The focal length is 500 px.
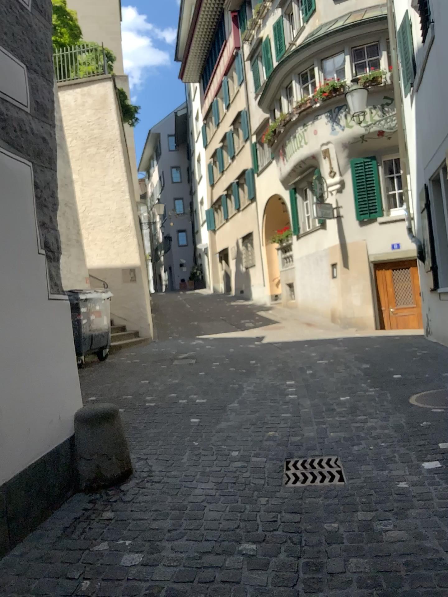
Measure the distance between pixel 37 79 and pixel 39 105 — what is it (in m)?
0.17

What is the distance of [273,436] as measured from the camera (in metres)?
3.95

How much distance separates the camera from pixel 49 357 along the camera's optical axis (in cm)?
305

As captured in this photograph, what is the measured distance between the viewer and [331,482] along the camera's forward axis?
9.87 feet

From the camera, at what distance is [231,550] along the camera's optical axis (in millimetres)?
2326

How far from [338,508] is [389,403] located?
7.01 feet

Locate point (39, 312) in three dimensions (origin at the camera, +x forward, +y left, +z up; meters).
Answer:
(2.98, 1.10, -0.09)

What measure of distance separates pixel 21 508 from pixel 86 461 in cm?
57

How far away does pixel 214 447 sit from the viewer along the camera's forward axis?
3.75 metres

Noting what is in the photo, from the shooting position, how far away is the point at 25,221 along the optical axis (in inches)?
114

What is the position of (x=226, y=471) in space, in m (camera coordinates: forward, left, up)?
(3.29, -0.01, -1.14)

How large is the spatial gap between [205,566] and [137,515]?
0.65m

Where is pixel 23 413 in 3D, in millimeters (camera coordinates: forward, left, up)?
(2713, 1087, -626)

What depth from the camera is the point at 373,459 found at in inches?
131

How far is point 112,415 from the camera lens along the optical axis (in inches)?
130

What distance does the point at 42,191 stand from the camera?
314 cm

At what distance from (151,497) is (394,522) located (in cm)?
135
